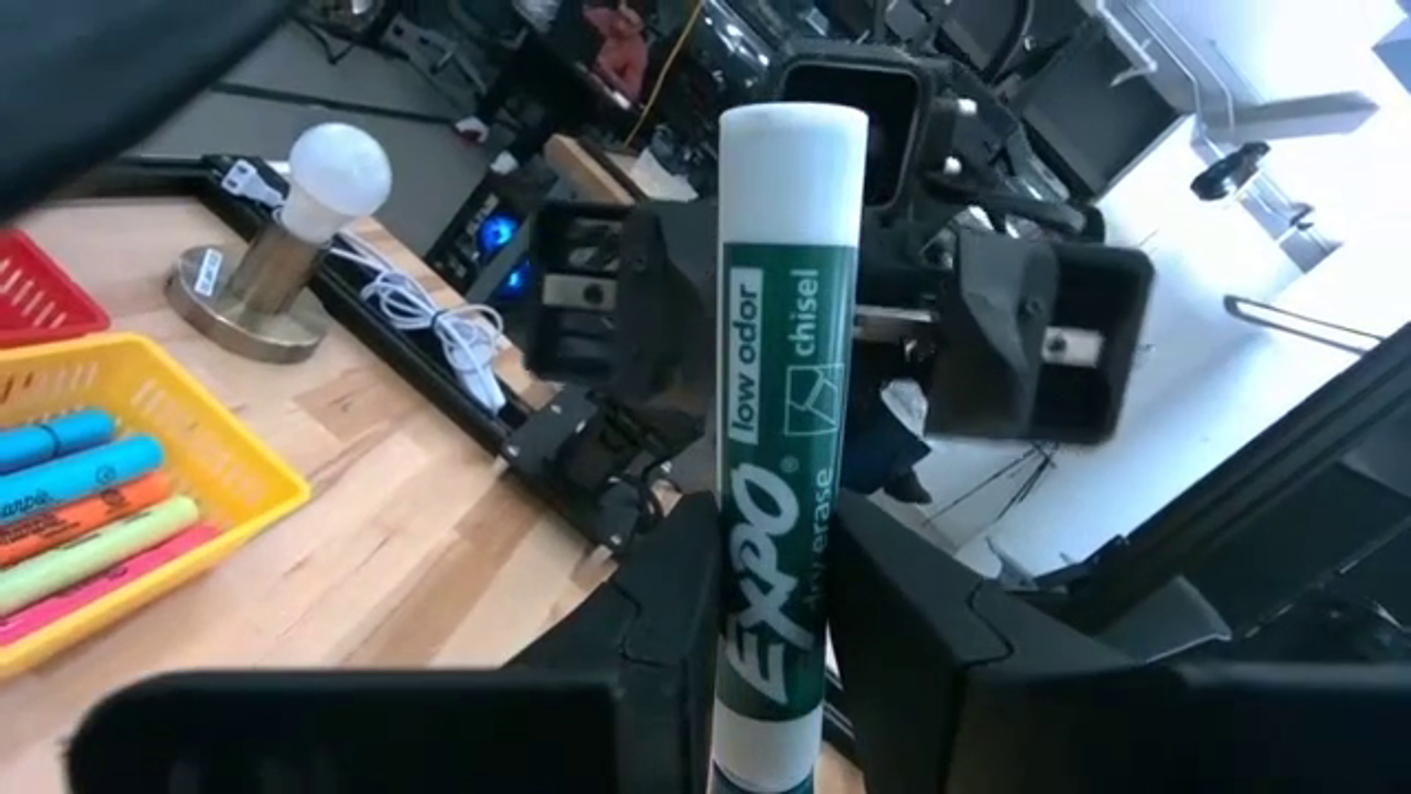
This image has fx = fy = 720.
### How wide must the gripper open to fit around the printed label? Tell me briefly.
Something like 15 millimeters.

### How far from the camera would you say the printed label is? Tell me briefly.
Approximately 94 millimeters.

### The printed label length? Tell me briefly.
About 63 millimeters.

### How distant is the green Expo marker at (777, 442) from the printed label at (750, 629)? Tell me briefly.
About 26 millimeters.

